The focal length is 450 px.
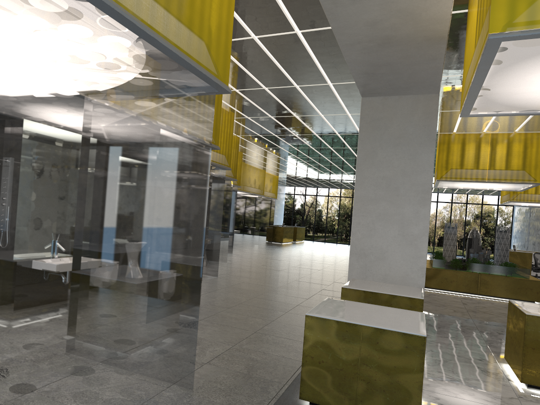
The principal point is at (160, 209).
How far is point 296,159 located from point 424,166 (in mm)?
17394

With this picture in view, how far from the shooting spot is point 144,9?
4.03 meters

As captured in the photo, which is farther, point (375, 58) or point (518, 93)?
point (375, 58)

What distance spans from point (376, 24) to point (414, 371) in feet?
16.5

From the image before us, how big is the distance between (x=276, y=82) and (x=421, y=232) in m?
5.15

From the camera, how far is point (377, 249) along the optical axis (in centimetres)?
1061

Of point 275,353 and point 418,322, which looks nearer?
point 418,322

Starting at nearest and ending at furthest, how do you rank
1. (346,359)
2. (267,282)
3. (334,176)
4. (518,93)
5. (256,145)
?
(346,359), (518,93), (267,282), (256,145), (334,176)

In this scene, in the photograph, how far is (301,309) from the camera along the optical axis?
11553mm

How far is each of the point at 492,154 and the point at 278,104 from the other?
8.30 metres

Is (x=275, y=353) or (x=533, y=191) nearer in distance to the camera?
(x=275, y=353)

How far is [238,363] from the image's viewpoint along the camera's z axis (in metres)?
6.99

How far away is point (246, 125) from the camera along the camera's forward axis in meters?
18.2

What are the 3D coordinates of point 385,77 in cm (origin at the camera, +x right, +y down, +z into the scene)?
(467, -272, 931)

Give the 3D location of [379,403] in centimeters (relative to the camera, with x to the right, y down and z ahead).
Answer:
(247, 220, 509)

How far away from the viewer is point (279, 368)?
270 inches

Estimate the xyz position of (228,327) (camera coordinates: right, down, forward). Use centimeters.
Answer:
(137, 239, 910)

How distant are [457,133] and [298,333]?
1226 centimetres

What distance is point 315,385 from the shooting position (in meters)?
5.44

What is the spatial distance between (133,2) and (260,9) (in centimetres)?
478

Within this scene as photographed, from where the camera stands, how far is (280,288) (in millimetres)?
14727

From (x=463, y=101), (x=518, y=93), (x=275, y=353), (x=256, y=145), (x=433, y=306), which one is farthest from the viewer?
(x=256, y=145)

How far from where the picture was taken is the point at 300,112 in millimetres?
15133
